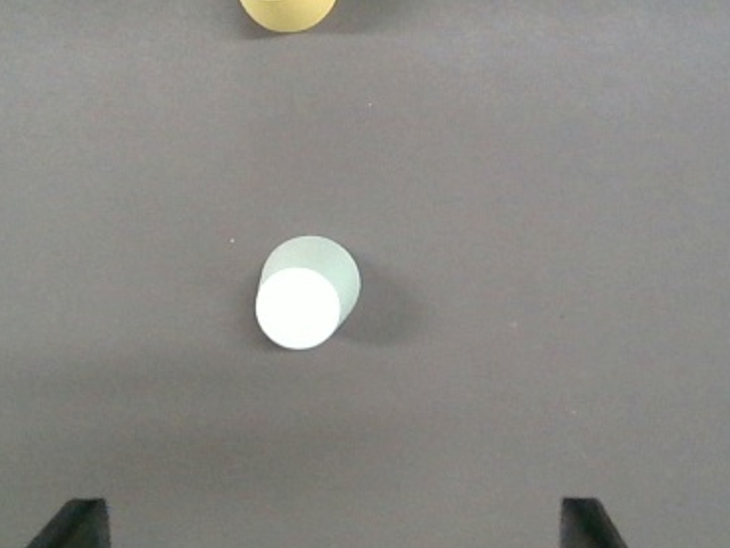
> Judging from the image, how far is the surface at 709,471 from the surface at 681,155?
Estimated: 25.4 cm.
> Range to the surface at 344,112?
57.4 cm, roughly.
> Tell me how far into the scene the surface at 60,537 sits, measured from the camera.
Roughly 13.3 cm from the viewpoint.
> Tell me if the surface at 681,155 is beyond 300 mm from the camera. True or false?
True.
